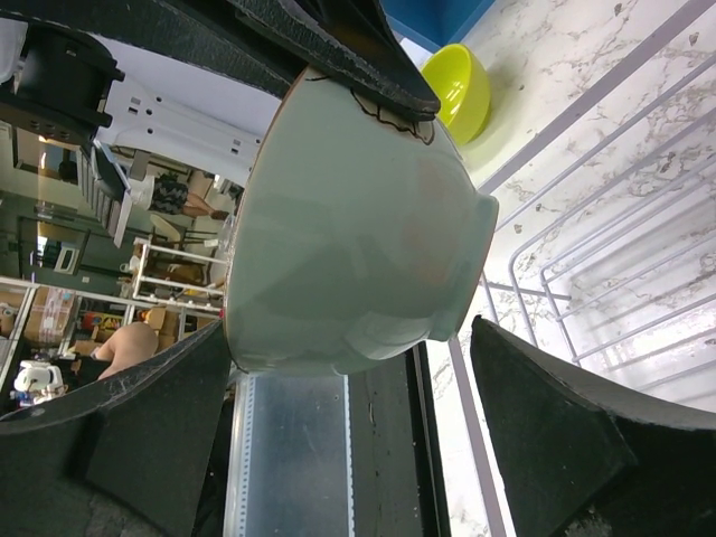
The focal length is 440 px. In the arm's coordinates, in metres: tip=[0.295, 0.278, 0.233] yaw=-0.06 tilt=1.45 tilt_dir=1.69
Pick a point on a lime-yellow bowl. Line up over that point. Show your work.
Lime-yellow bowl: pixel (455, 75)
Going straight down, the gripper lands at: (658, 398)
Offset right in the picture ≈ -0.079 m
Offset up in the picture ≈ 0.345 m
Picture right, in the arm's axes = (cos(yaw), sin(yaw)) = (cos(-0.06), sin(-0.06)) = (0.998, -0.060)
Picture up, in the arm's axes = (-sin(yaw), cos(yaw)) = (0.060, 0.998)
Move = offset right × picture right + offset up × picture up = -0.079 × (0.998, -0.060) + 0.345 × (0.060, 0.998) = (-0.058, 0.349) m
New position = tip + move = (0.295, 0.278) + (-0.058, 0.349) = (0.237, 0.627) m
Length of the move = √((-0.058)² + 0.349²) = 0.354 m
Already lined up (within 0.02 m)? 0.354 ≥ 0.02, so no
